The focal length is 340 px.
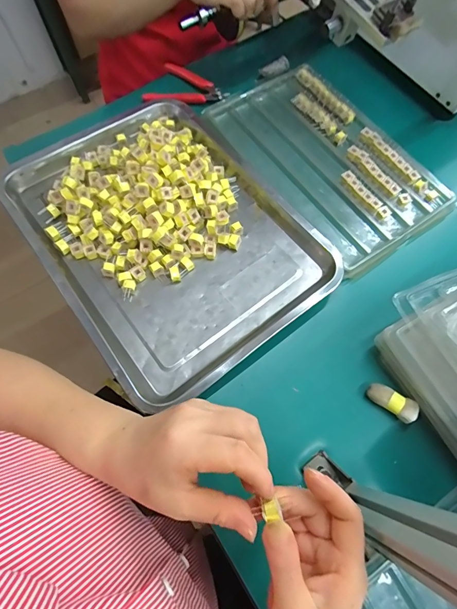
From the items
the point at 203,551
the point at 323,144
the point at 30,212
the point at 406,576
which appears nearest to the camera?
the point at 406,576

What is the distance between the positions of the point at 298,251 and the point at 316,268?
3.2 cm

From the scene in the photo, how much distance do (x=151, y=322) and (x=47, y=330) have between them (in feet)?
3.180

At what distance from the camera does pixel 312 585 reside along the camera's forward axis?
215 mm

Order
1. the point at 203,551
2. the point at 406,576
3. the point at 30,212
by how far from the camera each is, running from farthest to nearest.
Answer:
the point at 30,212 → the point at 203,551 → the point at 406,576

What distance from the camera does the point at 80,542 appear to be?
0.273 metres

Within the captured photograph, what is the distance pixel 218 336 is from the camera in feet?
1.290

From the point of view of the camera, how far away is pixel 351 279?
16.79 inches

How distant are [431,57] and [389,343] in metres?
0.425

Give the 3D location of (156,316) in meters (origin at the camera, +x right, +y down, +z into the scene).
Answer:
(-0.084, 0.013, 0.400)

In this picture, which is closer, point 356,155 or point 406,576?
point 406,576

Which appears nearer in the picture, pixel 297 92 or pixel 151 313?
pixel 151 313

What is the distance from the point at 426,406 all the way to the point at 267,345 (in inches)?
6.76

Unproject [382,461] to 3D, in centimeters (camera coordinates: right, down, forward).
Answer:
(15.7, 16.0, 35.1)

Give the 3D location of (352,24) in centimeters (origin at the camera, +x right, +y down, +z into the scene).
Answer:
(14.4, -32.7, 40.2)

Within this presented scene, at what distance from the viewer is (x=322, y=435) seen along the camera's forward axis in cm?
36.4

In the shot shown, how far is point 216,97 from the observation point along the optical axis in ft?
1.726

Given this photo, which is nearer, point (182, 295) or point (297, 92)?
point (182, 295)

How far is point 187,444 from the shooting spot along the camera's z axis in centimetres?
20.6

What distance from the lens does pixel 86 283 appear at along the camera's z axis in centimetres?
41.8

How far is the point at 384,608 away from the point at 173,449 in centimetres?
26.7

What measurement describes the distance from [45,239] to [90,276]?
0.262ft

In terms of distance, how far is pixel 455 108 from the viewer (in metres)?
0.500
